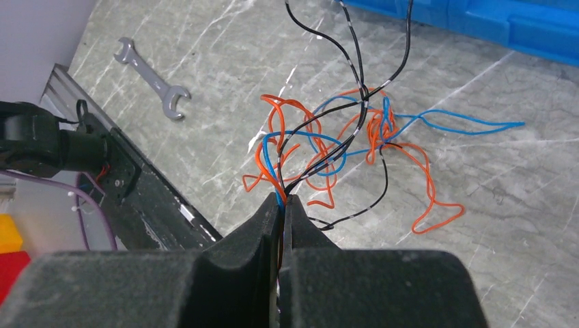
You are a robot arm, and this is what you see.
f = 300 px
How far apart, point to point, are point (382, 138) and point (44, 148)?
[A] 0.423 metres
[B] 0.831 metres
A
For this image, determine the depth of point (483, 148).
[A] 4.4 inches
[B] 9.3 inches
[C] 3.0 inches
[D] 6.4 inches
B
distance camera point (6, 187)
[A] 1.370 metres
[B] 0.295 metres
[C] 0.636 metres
C
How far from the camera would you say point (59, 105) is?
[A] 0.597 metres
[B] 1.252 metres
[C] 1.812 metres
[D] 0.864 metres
A
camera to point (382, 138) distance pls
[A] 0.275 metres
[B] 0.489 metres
A
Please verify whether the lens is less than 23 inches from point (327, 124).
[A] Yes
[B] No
A
